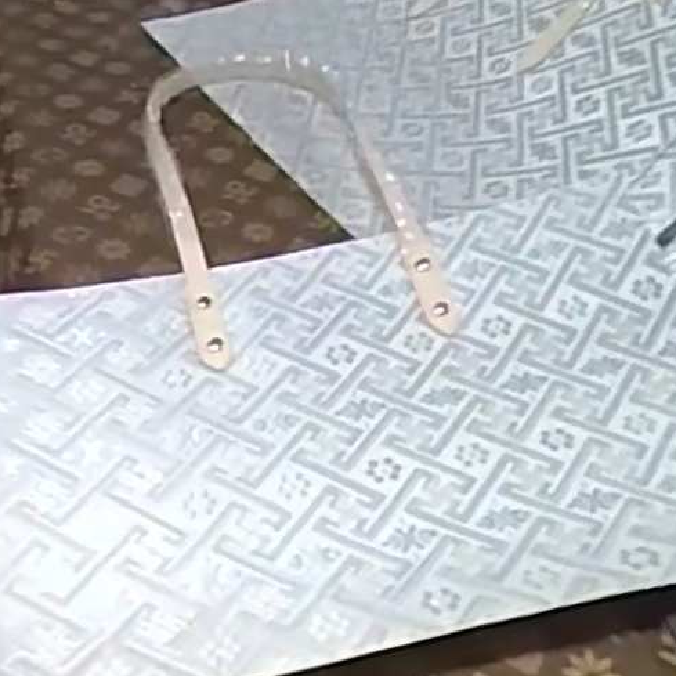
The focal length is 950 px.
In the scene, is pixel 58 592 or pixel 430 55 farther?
pixel 430 55

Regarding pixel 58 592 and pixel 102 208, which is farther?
pixel 102 208

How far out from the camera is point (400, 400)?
512mm

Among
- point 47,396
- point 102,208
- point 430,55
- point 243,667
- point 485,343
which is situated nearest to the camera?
point 243,667

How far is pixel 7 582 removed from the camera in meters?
0.417

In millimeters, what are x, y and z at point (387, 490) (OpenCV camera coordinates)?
(24, 74, 468)

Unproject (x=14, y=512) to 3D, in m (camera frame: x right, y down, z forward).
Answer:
(-0.153, 0.082, 0.444)

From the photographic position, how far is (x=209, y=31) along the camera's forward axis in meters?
0.803

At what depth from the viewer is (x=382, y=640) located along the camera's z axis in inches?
15.33

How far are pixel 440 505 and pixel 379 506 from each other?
2.9cm

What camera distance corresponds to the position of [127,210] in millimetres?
616

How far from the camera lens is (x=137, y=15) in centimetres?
80.9

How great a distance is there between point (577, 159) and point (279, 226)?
0.645 feet

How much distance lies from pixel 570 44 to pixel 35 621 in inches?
20.44

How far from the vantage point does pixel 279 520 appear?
1.470ft

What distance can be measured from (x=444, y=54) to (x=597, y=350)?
30.8 cm

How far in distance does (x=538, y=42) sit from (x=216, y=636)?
49.6 cm

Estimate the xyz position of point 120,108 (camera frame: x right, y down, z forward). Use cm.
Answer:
(-16.1, -17.0, 69.2)

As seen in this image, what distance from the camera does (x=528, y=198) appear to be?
60.6cm

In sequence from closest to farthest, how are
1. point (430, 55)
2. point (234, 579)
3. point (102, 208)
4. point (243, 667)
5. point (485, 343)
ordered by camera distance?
point (243, 667) → point (234, 579) → point (485, 343) → point (102, 208) → point (430, 55)

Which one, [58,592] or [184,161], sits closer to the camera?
[58,592]

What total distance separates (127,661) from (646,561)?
0.227m

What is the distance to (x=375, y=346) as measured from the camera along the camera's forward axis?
0.539 m
